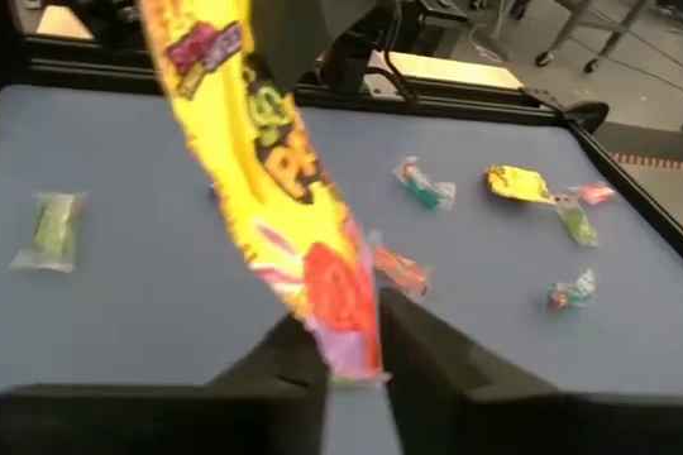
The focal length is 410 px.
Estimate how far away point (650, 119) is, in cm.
309.7
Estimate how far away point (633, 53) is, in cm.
397.1
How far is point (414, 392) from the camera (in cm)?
7.4
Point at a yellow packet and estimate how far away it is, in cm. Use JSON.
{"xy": [519, 183], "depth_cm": 46.0}
